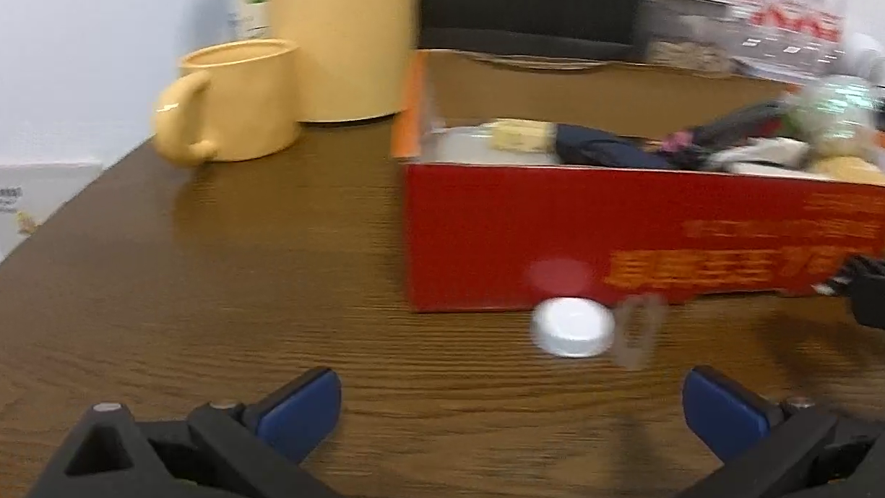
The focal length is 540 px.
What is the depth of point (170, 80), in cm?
66.5
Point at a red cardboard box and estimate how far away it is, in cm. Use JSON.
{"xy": [490, 235], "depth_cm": 21.4}
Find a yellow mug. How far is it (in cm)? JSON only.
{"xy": [233, 105], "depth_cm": 34.5}
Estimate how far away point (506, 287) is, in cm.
22.9
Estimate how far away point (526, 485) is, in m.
0.161
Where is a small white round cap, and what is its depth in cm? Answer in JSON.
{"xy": [571, 327], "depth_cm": 21.7}
